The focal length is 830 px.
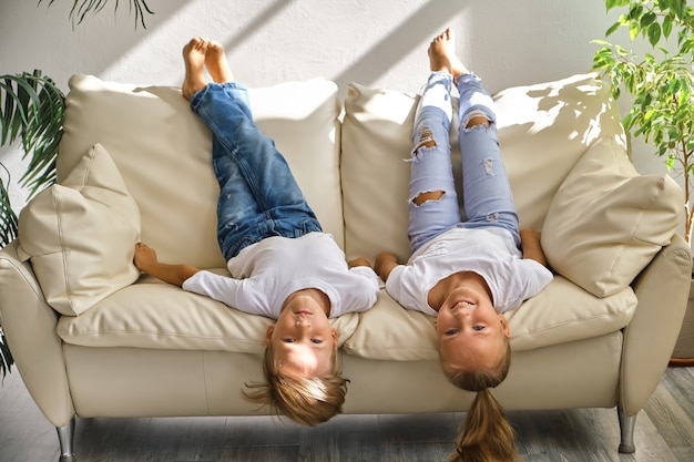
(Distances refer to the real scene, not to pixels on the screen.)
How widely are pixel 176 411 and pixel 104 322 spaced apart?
12.5 inches

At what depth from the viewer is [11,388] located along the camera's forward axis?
109 inches

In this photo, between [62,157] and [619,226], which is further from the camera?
[62,157]

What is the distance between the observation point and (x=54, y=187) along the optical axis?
2.23 meters

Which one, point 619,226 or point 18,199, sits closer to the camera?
point 619,226

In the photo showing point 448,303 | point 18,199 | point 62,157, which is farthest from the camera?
point 18,199

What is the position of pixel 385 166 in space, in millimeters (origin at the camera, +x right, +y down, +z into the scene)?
(125, -210, 2715)

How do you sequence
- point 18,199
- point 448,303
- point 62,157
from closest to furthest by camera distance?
point 448,303, point 62,157, point 18,199

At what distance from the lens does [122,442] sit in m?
2.44

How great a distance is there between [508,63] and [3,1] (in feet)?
6.22

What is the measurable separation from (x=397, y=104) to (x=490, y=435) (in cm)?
119

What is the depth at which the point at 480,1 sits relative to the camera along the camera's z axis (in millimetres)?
3117

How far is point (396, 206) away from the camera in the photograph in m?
2.68

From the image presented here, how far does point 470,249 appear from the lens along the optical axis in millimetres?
2393

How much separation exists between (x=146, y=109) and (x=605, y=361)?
5.28ft

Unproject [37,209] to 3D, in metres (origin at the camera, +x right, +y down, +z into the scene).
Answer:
(-0.82, -0.06, 2.20)

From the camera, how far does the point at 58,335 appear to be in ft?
7.34

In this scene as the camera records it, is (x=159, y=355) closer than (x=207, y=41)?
Yes

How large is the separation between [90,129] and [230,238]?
0.59 meters

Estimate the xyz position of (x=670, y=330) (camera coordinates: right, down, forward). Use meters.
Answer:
(0.86, 0.27, 2.21)

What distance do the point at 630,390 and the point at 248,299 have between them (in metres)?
1.06

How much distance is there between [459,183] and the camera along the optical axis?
2.73 m

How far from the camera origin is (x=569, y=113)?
2715mm
